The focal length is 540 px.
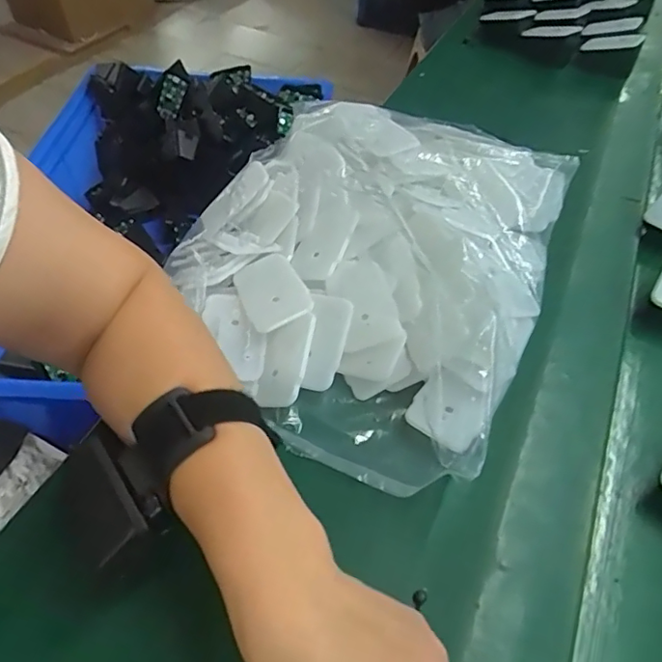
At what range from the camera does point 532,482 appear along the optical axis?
32.5 centimetres

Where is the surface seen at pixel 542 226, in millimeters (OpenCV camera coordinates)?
(175, -87, 446)

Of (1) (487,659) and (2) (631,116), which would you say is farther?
(2) (631,116)

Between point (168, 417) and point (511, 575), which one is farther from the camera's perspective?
point (511, 575)

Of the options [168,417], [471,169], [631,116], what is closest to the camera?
[168,417]

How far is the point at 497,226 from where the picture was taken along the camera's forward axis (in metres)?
0.412

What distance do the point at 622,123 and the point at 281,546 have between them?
615 millimetres

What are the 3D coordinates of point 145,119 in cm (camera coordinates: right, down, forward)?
(-28.2, -32.1, 81.7)

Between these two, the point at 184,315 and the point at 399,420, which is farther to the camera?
the point at 399,420

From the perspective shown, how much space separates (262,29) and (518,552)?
2.317m

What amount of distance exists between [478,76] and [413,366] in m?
0.615

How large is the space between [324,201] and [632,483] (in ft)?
0.952

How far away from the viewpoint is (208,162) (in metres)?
0.803

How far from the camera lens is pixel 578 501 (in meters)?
0.320

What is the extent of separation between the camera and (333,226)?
0.408 m

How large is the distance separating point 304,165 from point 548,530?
33.3cm

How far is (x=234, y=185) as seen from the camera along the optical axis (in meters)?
0.429

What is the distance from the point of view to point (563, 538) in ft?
1.003

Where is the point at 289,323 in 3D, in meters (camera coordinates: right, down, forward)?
(-0.028, -0.005, 0.363)

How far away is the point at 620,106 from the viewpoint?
651mm

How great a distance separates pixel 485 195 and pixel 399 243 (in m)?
0.093

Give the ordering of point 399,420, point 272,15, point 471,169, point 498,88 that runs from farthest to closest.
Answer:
point 272,15, point 498,88, point 471,169, point 399,420

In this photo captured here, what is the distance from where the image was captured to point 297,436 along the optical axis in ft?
1.118
